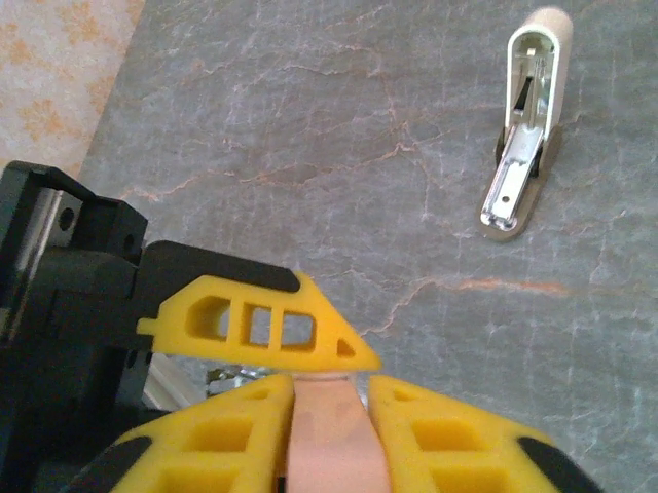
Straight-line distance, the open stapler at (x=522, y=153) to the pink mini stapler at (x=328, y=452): 20 cm.
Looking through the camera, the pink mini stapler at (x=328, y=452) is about 6 cm away.
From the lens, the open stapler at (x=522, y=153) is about 21 cm away.
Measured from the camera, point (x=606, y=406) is 19 cm away.
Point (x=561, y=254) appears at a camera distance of 21 cm.
